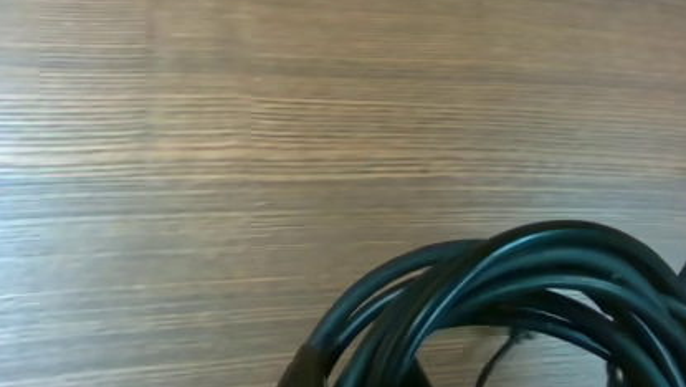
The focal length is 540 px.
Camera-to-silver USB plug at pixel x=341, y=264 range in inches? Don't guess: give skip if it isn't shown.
skip
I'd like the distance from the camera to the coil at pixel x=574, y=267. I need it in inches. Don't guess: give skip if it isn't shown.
4.2
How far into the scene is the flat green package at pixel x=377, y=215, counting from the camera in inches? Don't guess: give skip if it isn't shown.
skip
